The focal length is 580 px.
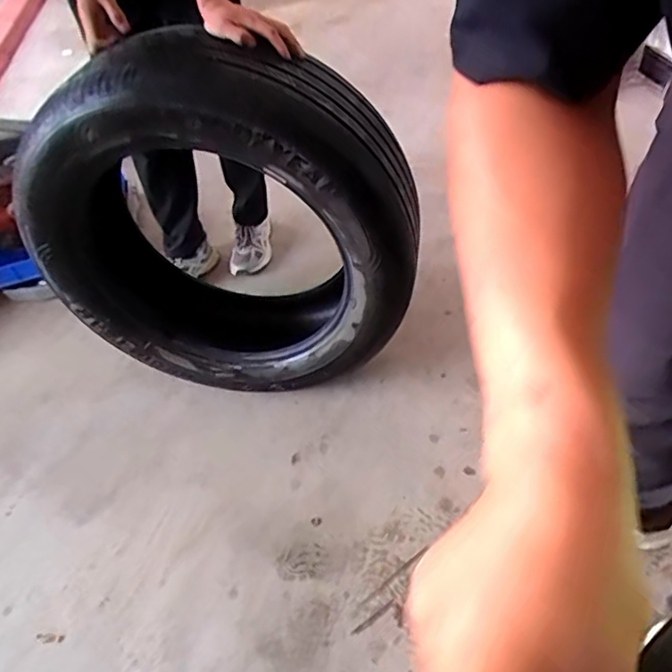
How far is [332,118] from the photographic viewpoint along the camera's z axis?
0.853 metres

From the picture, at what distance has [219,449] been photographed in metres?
1.220

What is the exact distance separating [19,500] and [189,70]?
0.921 meters

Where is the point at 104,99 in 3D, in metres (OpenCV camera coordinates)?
(-0.318, -0.326, 0.799)

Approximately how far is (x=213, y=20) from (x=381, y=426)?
0.789 metres

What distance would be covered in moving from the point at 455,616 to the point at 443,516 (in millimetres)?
913

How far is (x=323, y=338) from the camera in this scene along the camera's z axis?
1141 millimetres

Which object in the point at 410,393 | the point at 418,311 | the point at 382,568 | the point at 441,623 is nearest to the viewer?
the point at 441,623

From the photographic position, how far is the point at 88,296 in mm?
1157

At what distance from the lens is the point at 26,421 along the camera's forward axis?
1.324 metres

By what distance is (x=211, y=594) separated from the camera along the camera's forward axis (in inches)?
40.13

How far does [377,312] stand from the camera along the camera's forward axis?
105.7 cm

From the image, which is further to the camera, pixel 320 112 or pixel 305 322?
pixel 305 322

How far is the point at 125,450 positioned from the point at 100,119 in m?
0.714

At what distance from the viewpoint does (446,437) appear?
45.82 inches

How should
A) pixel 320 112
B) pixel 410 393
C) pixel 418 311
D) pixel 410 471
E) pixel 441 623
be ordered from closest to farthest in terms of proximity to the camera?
1. pixel 441 623
2. pixel 320 112
3. pixel 410 471
4. pixel 410 393
5. pixel 418 311

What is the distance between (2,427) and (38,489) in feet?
0.831

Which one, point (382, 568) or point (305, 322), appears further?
point (305, 322)

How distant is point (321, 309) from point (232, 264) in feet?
1.412

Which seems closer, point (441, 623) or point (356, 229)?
point (441, 623)

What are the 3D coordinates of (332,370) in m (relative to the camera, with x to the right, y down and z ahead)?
(-0.007, 0.072, 1.190)

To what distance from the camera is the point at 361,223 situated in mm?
905

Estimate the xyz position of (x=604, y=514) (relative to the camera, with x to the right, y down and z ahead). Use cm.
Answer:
(9.9, 6.6, 21.0)
